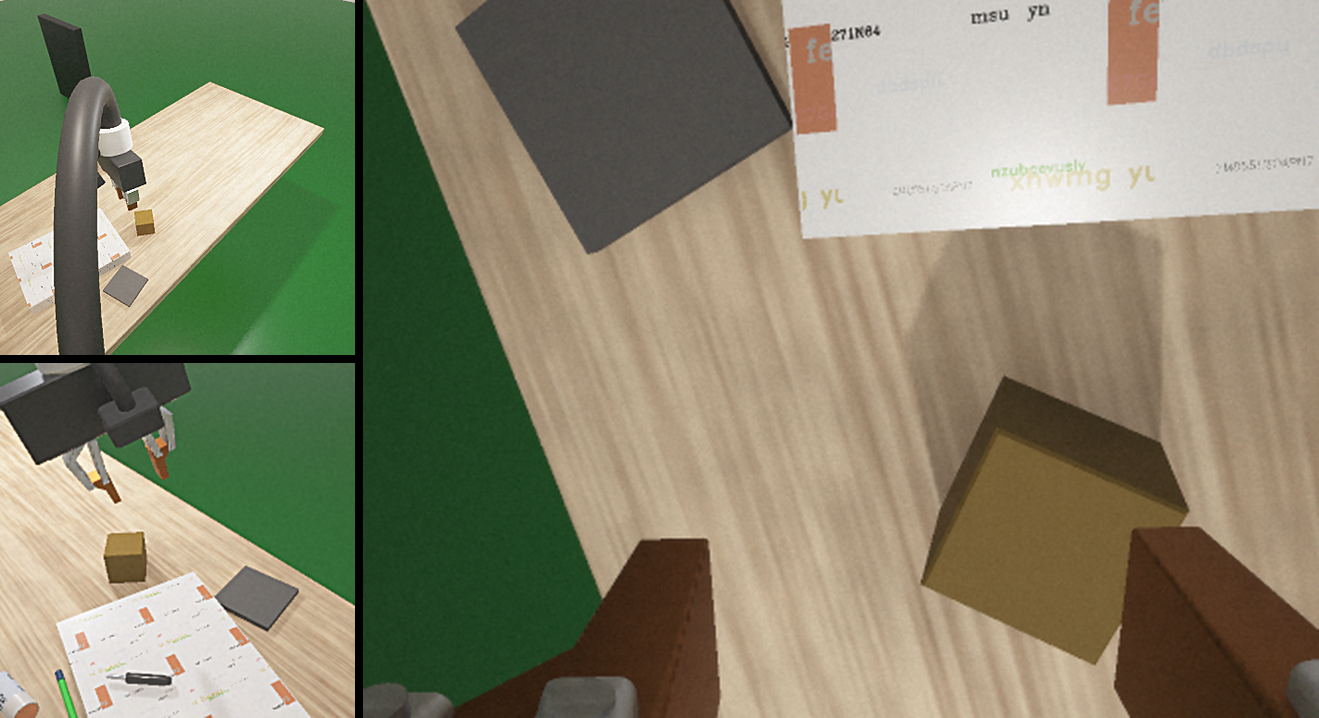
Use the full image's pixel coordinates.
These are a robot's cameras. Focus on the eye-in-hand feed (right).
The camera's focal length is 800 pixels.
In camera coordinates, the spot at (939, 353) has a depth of 0.22 m.
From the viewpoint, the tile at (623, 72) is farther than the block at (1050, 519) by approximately 0.04 m.
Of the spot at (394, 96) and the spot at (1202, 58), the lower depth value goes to the spot at (1202, 58).
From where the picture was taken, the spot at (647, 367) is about 0.25 m away.
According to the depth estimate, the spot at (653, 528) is 0.26 m from the camera.
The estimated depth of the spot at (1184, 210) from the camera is 0.17 m.
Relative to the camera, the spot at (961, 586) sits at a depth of 0.19 m.
